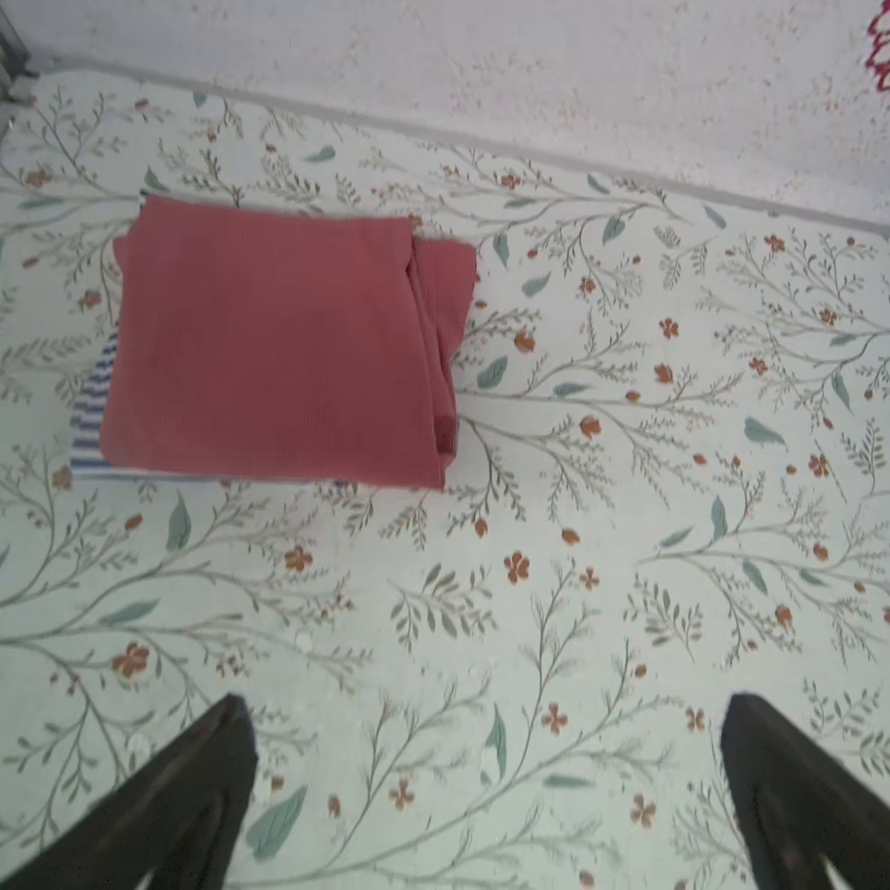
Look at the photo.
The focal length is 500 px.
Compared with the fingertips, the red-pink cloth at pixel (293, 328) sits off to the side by 11 cm to the left.
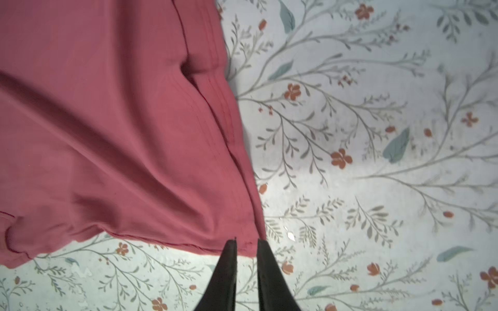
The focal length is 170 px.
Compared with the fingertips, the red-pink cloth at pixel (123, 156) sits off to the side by 14 cm to the left.
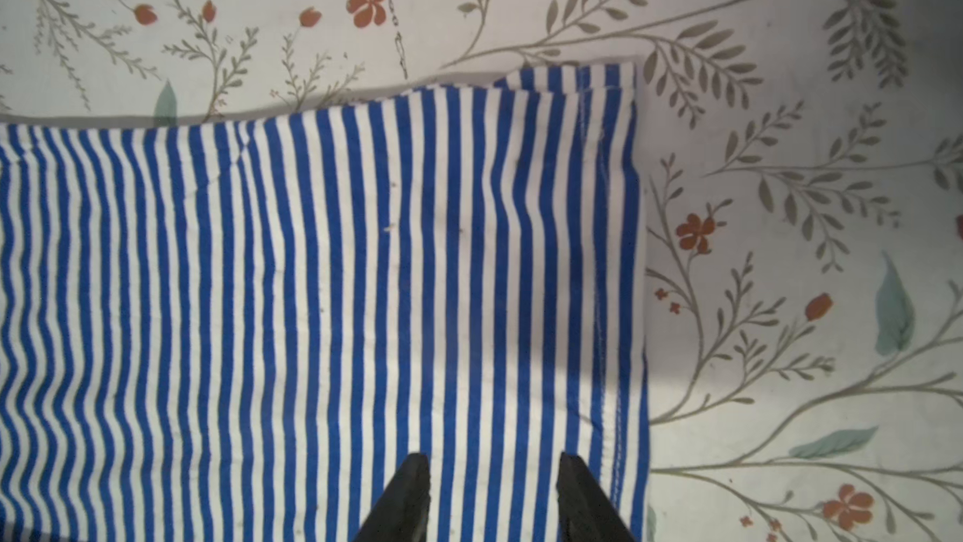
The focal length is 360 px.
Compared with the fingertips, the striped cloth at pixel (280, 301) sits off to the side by 8 cm to the left.
